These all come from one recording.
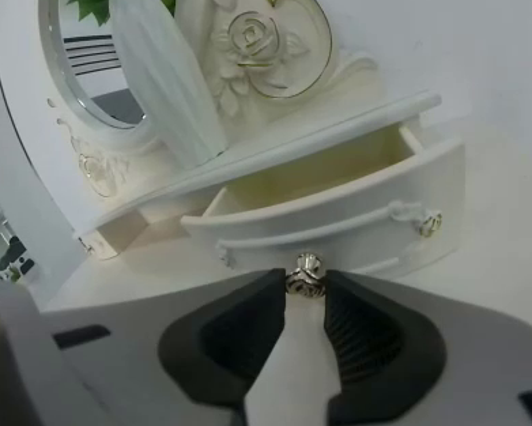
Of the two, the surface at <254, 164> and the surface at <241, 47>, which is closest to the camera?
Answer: Pretty sure it's the surface at <254, 164>.
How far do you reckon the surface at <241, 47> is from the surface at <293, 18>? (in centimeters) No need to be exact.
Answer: Just about 7 cm.
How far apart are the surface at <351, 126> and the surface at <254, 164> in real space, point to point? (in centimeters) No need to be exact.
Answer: Estimated: 7 cm.
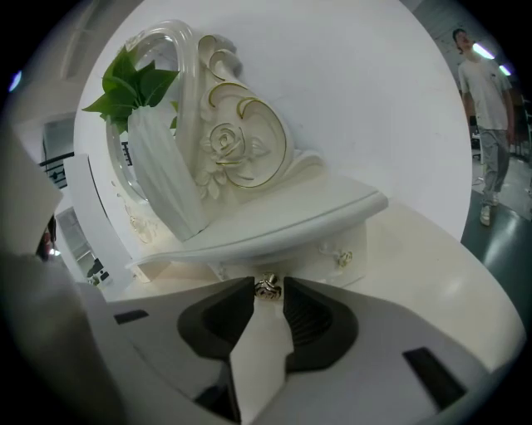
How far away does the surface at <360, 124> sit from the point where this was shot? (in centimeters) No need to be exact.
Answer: Approximately 13 cm.
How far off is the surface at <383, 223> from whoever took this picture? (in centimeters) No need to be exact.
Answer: 17 cm.
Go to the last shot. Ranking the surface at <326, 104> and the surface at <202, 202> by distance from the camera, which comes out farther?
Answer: The surface at <202, 202> is deeper.
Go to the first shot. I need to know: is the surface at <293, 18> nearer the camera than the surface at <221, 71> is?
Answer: yes
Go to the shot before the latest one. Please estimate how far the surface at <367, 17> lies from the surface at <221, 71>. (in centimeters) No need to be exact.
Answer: My estimate is 19 cm.
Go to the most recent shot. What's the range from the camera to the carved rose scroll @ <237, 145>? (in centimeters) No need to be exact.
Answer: Around 16 cm.
